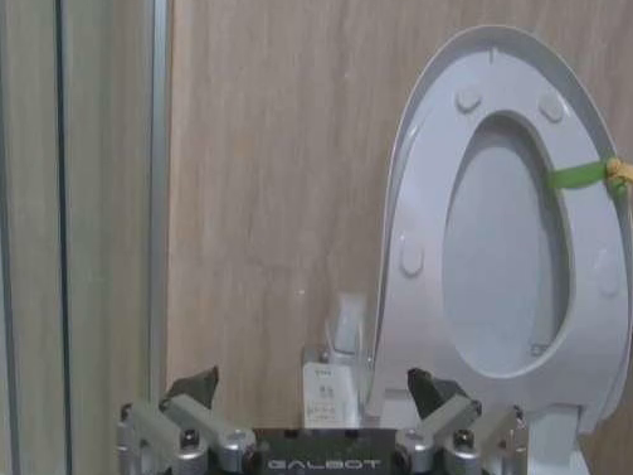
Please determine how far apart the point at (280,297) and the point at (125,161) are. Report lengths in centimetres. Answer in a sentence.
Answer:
Measured point to point, the point at (280,297) and the point at (125,161) are 40.9 cm apart.
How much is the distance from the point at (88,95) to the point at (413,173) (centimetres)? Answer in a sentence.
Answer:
The Euclidean distance from the point at (88,95) to the point at (413,173) measures 49.3 cm.
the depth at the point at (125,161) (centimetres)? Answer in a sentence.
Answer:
The estimated depth of the point at (125,161) from the camera is 75.1 cm.
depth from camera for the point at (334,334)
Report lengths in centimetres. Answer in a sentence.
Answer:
The distance from the camera to the point at (334,334) is 82.3 cm.
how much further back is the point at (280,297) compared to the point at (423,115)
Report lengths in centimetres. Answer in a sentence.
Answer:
Subtracting the depth of the point at (423,115) from that of the point at (280,297) gives 31.9 cm.
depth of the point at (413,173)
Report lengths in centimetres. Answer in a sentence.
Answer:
In this image, the depth of the point at (413,173) is roughly 63.4 cm.
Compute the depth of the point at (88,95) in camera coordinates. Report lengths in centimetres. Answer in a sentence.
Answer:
From the lens, the point at (88,95) is about 59.2 cm away.
